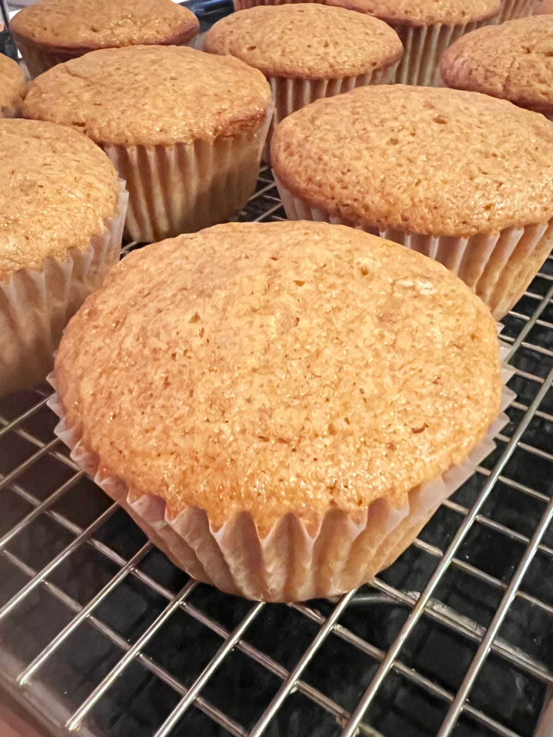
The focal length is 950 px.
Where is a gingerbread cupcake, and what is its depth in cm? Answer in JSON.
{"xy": [279, 402], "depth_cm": 14.2}
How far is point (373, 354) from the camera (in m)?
0.147
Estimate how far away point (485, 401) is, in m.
0.145
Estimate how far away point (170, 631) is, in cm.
15.6
